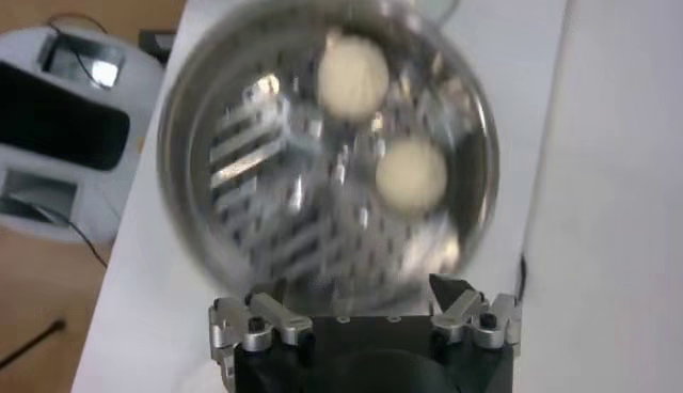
Which lies at a shorter distance from the camera: the point at (661, 42) or the point at (475, 239)?
A) the point at (661, 42)
B) the point at (475, 239)
B) the point at (475, 239)
How far back from the lens is the point at (580, 62)?
A) 41.3 cm
B) 29.0 cm
C) 58.7 cm
D) 20.4 cm
C) 58.7 cm
What is the depth value of the point at (265, 255)?
A) 19.2 cm
B) 35.3 cm
B) 35.3 cm
